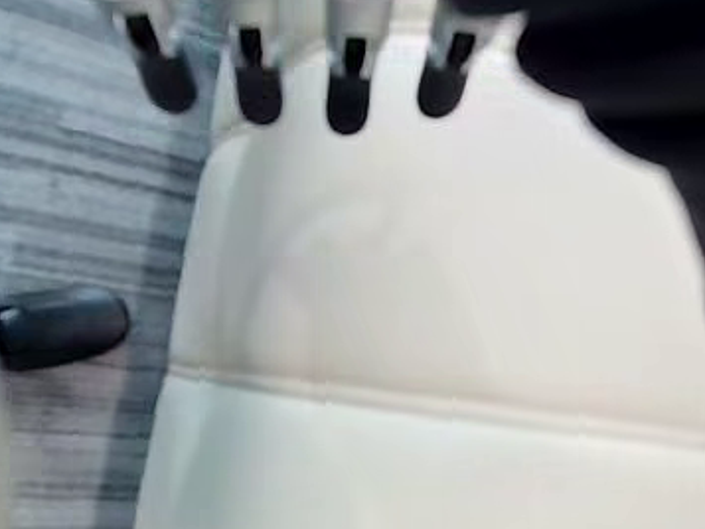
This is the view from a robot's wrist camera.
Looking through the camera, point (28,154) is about 53 cm away.
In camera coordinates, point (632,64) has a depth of 8 cm.
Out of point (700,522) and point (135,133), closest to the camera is point (700,522).
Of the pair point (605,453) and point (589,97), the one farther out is point (605,453).
